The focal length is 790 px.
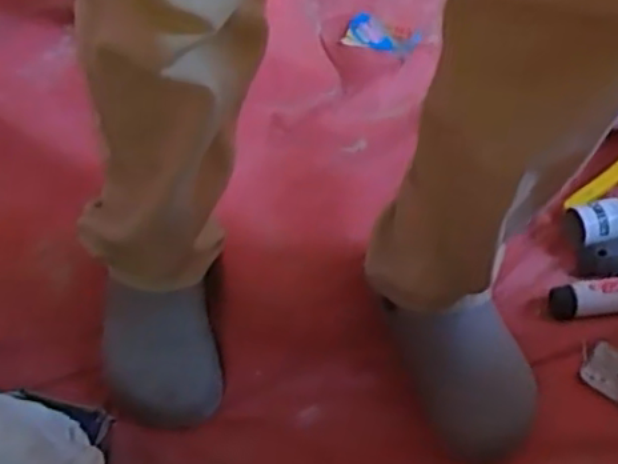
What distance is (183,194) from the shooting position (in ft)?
2.02

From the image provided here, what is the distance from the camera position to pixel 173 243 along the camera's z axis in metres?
0.67

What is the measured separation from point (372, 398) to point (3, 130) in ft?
1.86

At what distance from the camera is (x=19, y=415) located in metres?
0.64

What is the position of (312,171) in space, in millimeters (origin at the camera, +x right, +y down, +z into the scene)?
(4, -69, 931)

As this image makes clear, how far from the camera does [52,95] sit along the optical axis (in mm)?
1027

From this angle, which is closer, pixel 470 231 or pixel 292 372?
pixel 470 231

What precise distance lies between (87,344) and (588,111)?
0.50 metres

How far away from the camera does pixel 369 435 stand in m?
0.71

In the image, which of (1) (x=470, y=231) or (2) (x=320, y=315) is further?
(2) (x=320, y=315)

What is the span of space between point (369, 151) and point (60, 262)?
1.252 feet

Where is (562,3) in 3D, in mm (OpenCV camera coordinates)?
(150, -134, 478)

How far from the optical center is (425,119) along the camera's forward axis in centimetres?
61.3

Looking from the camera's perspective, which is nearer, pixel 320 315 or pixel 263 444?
pixel 263 444

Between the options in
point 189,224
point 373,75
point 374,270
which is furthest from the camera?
point 373,75

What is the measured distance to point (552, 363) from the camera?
0.76 metres

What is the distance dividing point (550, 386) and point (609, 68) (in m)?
0.36

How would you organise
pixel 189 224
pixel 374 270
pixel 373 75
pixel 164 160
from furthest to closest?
1. pixel 373 75
2. pixel 374 270
3. pixel 189 224
4. pixel 164 160

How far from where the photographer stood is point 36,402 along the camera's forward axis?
0.66 m

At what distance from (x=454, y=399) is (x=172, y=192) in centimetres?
30.3

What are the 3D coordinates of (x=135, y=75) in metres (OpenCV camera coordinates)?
(-0.111, -0.099, 0.520)

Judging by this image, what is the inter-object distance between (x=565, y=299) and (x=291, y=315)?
0.911 feet

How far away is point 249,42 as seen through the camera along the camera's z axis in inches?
21.85
